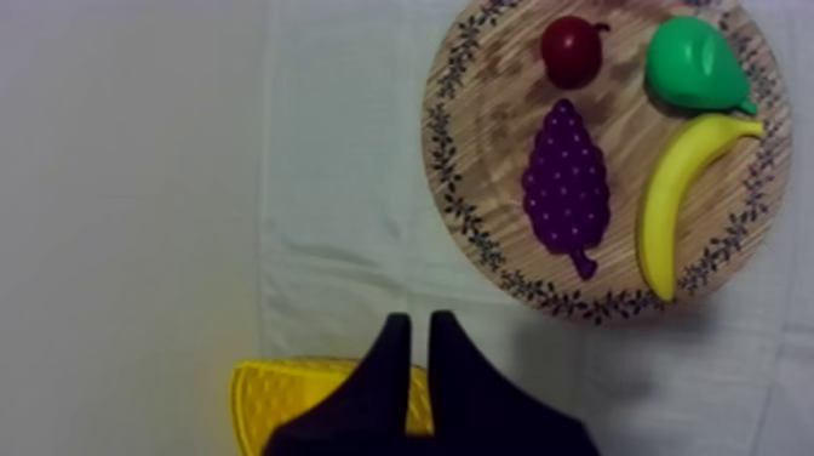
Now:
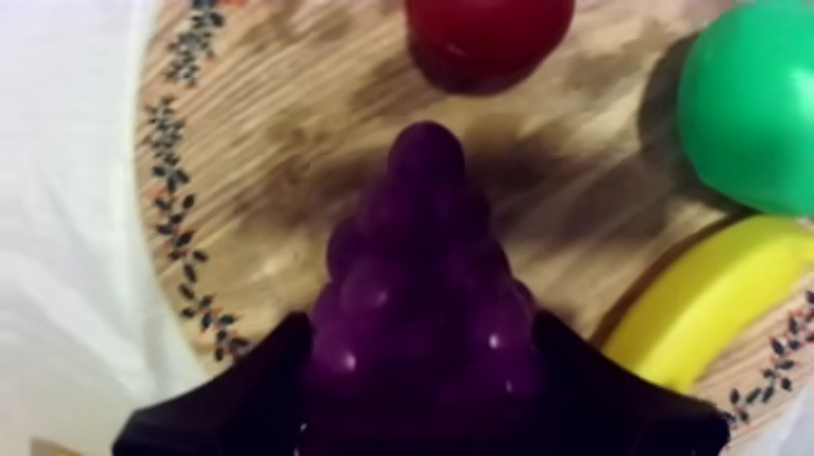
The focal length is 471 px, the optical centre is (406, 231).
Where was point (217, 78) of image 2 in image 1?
[464, 94]
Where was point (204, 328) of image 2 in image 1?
[457, 216]
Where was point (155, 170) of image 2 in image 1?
[433, 138]
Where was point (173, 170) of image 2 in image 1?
[444, 137]
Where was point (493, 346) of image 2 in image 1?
[584, 153]
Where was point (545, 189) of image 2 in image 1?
[610, 123]
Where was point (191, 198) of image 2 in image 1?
[453, 149]
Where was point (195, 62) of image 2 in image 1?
[453, 87]
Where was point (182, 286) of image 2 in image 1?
[446, 195]
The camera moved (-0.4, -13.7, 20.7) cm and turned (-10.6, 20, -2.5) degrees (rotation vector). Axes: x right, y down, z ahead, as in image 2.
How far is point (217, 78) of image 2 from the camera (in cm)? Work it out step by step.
In image 1: (464, 94)
Lens distortion: too large to triangulate
Depth by eye: about 16.8 cm
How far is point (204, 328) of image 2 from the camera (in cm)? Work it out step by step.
In image 1: (457, 216)
Lens distortion: too large to triangulate
Depth by eye: about 19.9 cm
